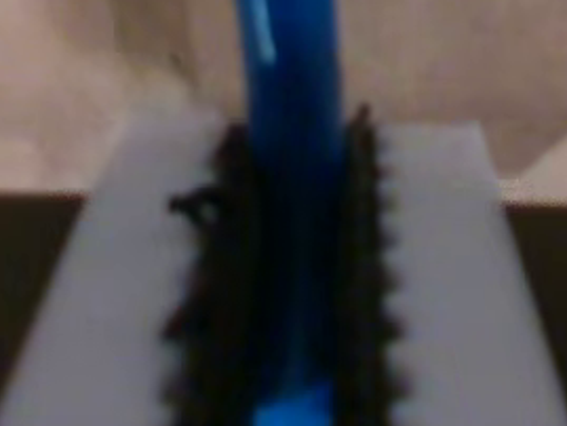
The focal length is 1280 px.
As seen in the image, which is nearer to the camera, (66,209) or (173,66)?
(66,209)

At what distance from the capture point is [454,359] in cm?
7.3

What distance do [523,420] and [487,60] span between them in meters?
0.04

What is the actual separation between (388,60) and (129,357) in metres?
0.04

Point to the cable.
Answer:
[275,28]

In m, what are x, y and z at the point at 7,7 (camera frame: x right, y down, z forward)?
(-0.023, -0.017, 0.108)

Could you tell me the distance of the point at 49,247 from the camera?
84 millimetres

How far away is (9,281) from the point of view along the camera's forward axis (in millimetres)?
81

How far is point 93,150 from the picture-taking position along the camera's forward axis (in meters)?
0.11

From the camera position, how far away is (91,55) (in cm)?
10.9

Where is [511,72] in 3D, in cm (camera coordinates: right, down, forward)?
(1.9, -1.2, 10.6)

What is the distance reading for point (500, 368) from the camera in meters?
0.07

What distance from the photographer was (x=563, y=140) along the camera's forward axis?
0.11m

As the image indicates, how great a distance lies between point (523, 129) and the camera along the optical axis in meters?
0.11
